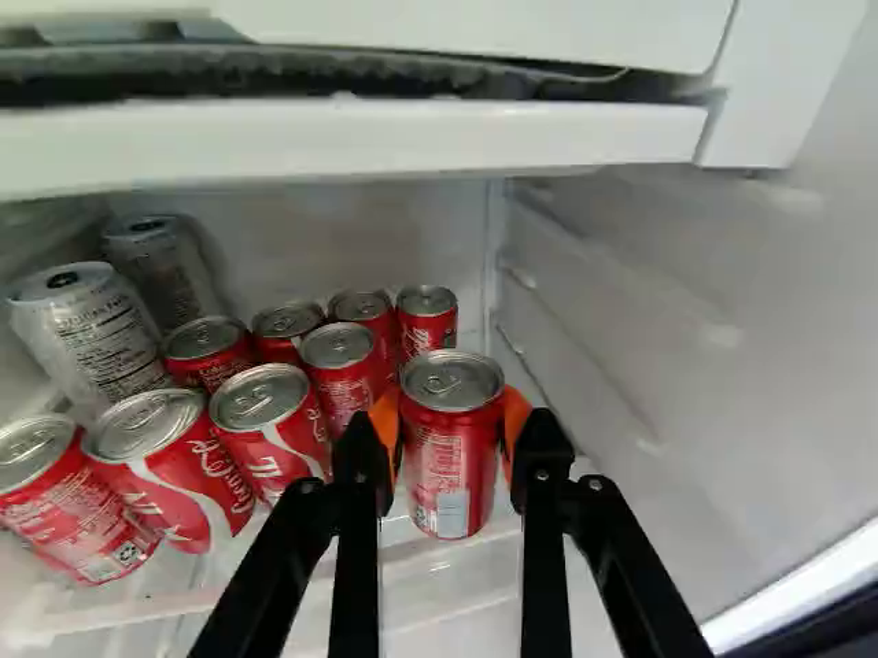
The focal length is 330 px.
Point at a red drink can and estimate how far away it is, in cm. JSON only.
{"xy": [453, 387], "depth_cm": 18.0}
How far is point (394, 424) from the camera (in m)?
0.162
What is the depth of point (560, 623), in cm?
8.1
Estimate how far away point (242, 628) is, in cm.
8.0
